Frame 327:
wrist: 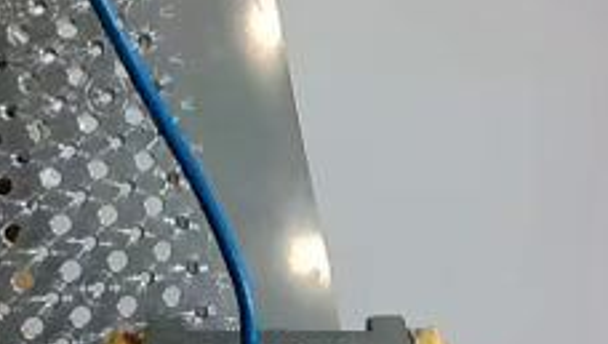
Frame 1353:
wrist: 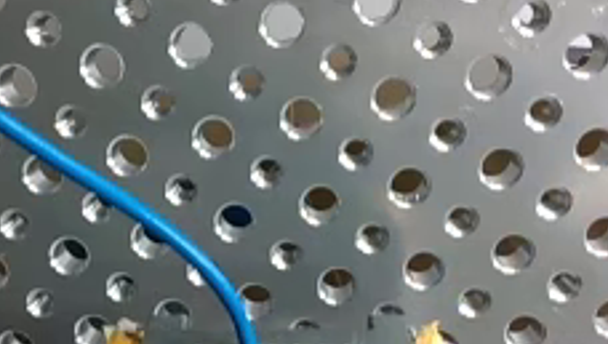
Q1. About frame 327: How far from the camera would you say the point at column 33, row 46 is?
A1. 0.334 m

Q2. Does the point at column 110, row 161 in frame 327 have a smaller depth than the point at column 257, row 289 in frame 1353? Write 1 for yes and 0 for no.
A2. 0

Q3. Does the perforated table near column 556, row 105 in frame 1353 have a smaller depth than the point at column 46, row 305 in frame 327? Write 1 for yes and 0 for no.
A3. 1

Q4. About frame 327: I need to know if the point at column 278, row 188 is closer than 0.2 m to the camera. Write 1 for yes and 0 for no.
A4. 0

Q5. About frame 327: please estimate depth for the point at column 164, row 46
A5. 0.350 m

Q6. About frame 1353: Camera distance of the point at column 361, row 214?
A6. 0.182 m

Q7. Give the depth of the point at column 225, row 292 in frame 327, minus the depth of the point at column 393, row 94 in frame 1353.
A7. 0.169 m

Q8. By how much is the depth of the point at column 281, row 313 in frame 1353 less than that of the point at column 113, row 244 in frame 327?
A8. 0.148 m

